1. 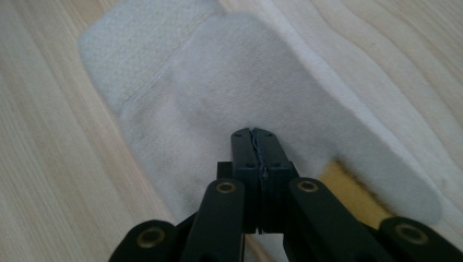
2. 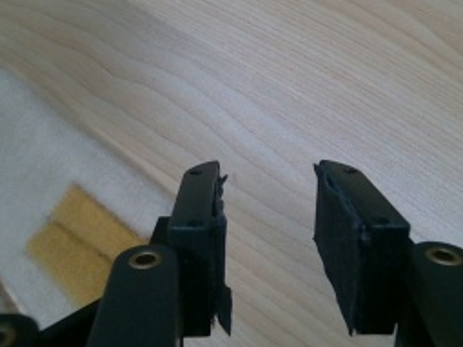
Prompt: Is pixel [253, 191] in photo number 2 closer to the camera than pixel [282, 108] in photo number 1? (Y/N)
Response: N.

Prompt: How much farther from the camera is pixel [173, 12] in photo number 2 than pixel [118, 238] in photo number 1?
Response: 4.4 inches.

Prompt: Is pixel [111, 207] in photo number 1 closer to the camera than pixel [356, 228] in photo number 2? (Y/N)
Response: N.

